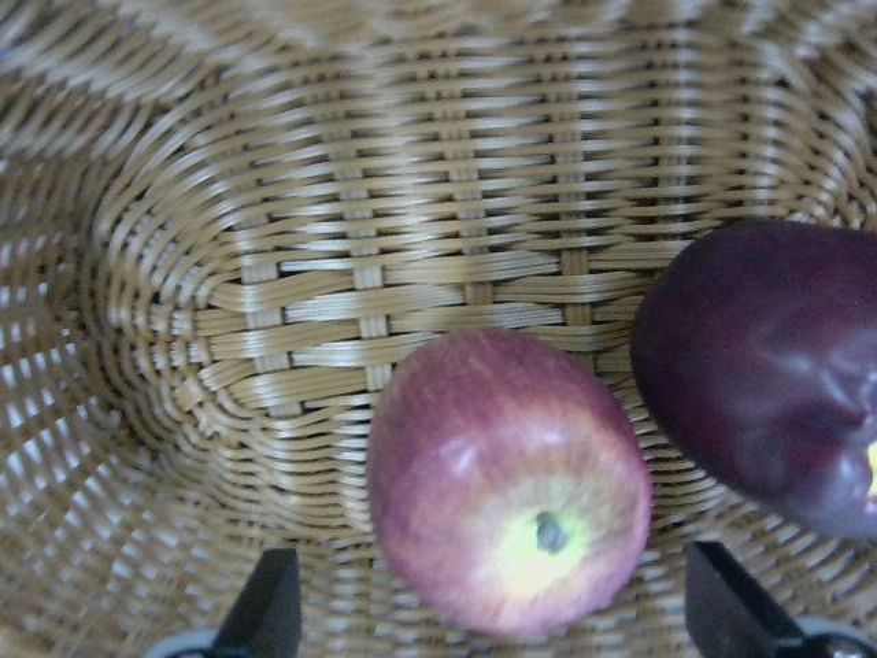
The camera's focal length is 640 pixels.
Prompt: how far are the fingertips from the dark maroon apple near x=510, y=483 (inches)? Tell me briefly.
Response: 1 in, roughly.

